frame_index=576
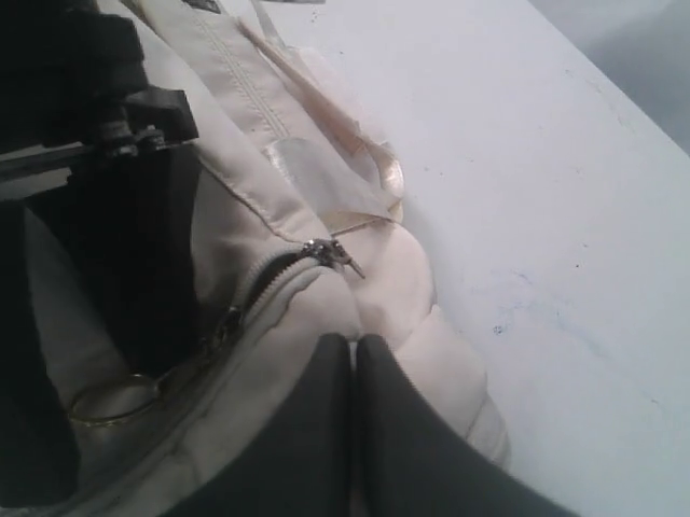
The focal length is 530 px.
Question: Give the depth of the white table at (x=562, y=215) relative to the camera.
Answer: About 45.6 cm

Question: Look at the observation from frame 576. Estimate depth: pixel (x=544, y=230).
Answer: About 44.4 cm

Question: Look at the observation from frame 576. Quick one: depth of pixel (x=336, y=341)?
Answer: About 11.3 cm

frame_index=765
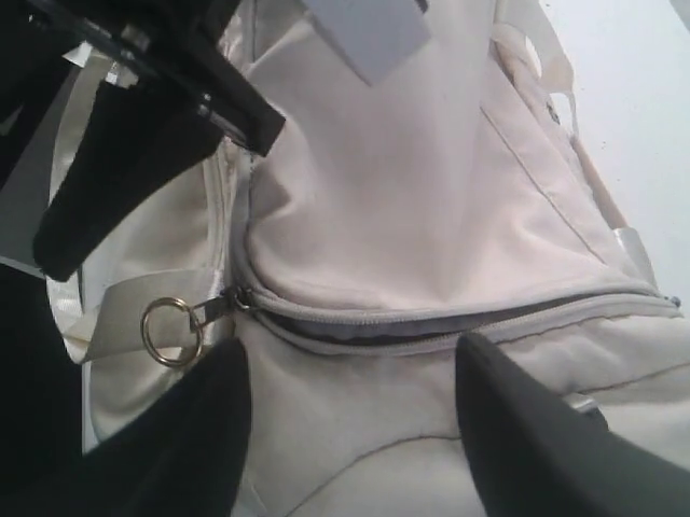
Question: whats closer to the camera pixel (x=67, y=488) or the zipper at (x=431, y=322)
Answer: Pixel (x=67, y=488)

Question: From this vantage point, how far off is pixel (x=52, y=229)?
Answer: About 16.5 cm

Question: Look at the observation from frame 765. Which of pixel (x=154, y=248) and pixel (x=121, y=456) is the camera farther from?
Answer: Pixel (x=154, y=248)

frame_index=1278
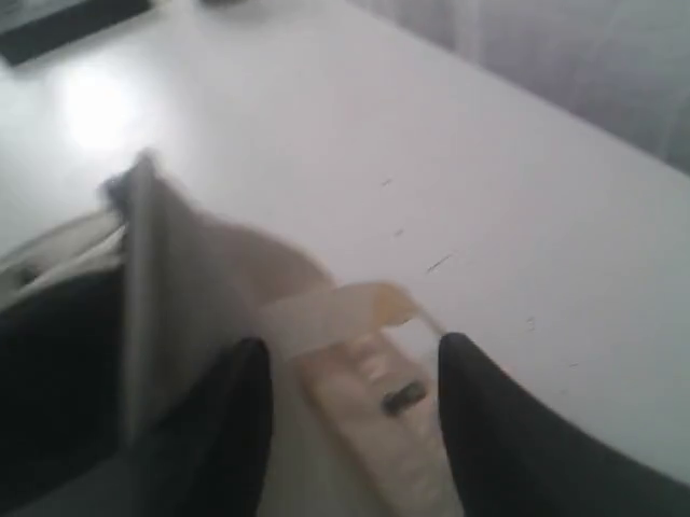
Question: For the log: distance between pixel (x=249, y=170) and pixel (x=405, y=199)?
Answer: About 18.6 cm

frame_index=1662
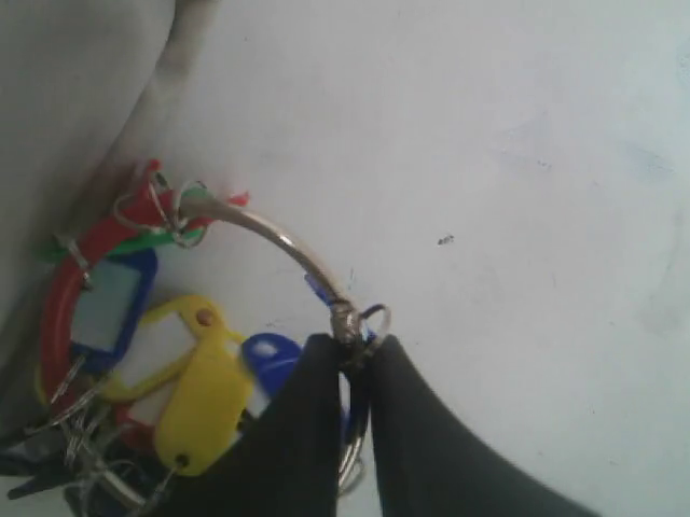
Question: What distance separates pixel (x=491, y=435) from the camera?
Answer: About 23.7 cm

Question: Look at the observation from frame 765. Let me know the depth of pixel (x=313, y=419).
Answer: About 24.0 cm

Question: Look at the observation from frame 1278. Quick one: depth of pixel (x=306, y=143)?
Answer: About 62.3 cm

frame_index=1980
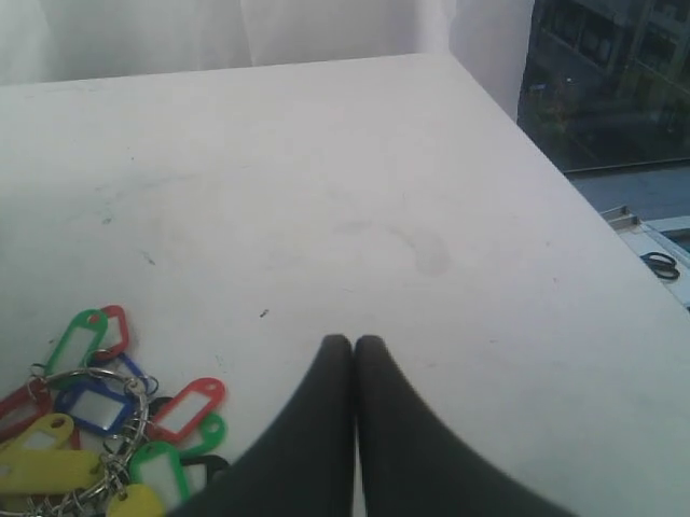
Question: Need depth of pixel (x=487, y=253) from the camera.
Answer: About 38.6 cm

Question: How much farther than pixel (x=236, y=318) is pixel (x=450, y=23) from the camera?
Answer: About 40.3 cm

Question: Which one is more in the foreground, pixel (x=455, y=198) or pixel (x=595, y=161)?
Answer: Pixel (x=455, y=198)

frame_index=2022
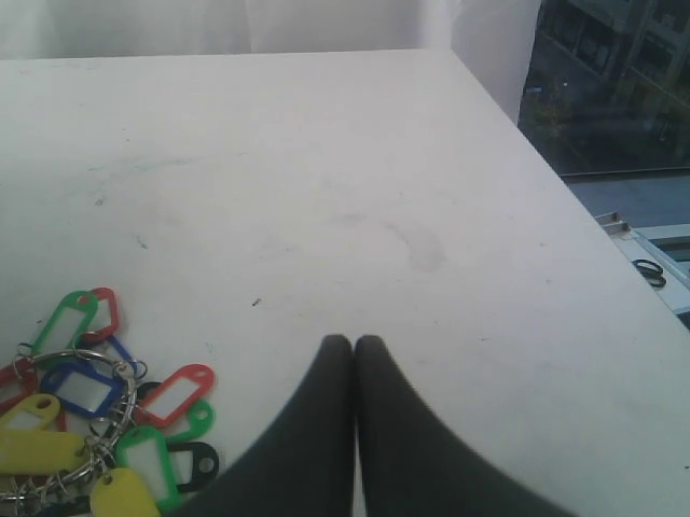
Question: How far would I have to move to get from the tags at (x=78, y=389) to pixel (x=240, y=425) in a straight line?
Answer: About 8.8 cm

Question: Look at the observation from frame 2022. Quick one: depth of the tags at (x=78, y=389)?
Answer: About 28.0 cm

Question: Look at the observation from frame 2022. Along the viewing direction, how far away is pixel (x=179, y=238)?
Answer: About 38.9 cm

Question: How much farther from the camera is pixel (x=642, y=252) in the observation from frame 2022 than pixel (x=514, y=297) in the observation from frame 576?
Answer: 89.5 cm

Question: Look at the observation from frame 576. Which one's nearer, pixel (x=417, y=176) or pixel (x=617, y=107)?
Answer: Pixel (x=417, y=176)

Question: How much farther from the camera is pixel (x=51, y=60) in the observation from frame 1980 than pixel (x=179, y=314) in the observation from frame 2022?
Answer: 35.3 cm

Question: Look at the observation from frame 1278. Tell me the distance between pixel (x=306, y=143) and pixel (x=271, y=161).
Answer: About 4.7 cm

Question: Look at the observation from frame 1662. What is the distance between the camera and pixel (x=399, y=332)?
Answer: About 21.7 cm

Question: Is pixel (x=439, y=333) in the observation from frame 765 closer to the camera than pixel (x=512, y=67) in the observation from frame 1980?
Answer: Yes

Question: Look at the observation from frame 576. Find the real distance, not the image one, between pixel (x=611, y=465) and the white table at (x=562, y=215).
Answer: About 19.7 cm

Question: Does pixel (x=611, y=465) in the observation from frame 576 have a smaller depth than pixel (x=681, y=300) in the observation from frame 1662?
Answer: No

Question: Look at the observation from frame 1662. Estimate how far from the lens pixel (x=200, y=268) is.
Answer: About 18.8 cm

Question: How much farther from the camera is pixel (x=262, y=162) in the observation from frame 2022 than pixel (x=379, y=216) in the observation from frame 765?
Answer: 16.9 cm

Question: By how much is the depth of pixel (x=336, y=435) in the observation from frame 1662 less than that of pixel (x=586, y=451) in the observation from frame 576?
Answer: 25.7 cm

